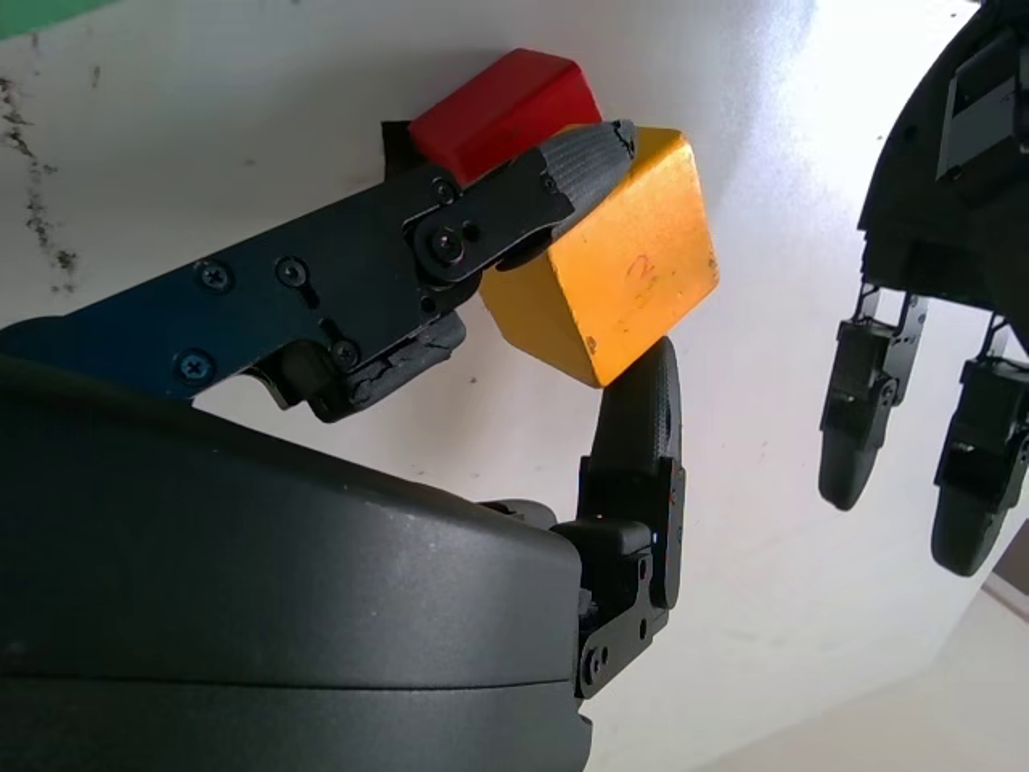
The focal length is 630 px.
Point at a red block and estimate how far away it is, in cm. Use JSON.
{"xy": [500, 108], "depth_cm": 18.5}
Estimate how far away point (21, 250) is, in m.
0.19
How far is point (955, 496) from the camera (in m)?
0.26
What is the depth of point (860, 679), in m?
0.66
